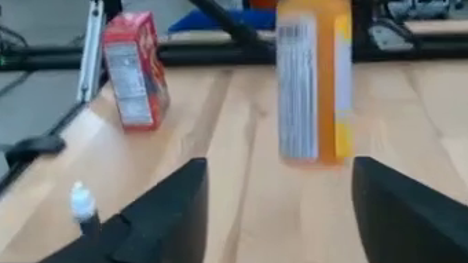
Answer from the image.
Operator: If this photo were turned upside down, which would then appear higher in it: the white cap at column 83, row 201 or the yellow squeeze bottle at column 314, row 61?
Robot: the white cap
Operator: If the box drawn around the yellow squeeze bottle at column 314, row 61 is expanded until it covers the white cap at column 83, row 201 too, which vertical edge of the box stays where it was, the right or left one?
Robot: right
Operator: Would the white cap at column 83, row 201 need a longer hook than the yellow squeeze bottle at column 314, row 61 to pull it in to the camera?
Robot: yes
Operator: Seen by the camera, which item is not farther left, the yellow squeeze bottle at column 314, row 61 or the white cap at column 83, row 201?
Robot: the yellow squeeze bottle
Operator: Moving at the same steady speed straight from the camera, which could the gripper reach first, the white cap at column 83, row 201 or the yellow squeeze bottle at column 314, row 61?
Robot: the yellow squeeze bottle
Operator: For the red carton at column 134, row 66 to be deleted by the crop, which half of the frame should be trimmed off, right or left?
Robot: left
